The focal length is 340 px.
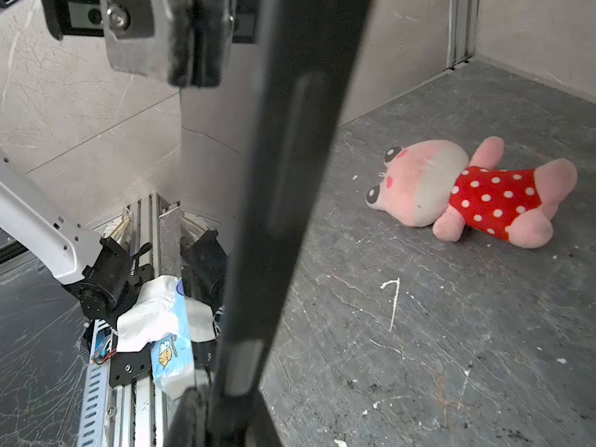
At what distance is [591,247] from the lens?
0.444m

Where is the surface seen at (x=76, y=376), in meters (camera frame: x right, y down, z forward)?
(-0.335, 0.218, 0.459)

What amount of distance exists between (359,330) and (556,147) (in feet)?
1.203

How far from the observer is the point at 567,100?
59.9 cm

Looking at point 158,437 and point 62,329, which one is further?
point 62,329

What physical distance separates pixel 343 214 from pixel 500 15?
457mm

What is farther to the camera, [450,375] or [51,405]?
[51,405]

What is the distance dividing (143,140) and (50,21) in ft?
1.984

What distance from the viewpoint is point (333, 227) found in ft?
1.780

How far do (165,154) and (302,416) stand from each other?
54.1cm

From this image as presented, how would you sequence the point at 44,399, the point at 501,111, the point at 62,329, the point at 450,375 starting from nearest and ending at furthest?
the point at 450,375 < the point at 44,399 < the point at 62,329 < the point at 501,111

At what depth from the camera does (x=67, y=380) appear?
1.507 feet

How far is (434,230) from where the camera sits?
17.93 inches

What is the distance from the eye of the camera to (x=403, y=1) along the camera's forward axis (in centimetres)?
69.1

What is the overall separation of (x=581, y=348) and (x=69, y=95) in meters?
0.774

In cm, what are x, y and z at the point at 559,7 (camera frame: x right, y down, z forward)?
(38.1, -30.5, 59.5)

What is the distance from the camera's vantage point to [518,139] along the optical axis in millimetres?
568

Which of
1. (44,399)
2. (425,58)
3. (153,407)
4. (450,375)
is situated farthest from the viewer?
(425,58)

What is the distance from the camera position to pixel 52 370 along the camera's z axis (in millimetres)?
474

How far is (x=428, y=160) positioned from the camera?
466 mm

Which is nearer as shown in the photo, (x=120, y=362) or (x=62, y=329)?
(x=120, y=362)

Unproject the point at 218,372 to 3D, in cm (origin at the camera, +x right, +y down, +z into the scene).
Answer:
(-1.6, 2.7, 6.4)

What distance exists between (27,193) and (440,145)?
505 mm
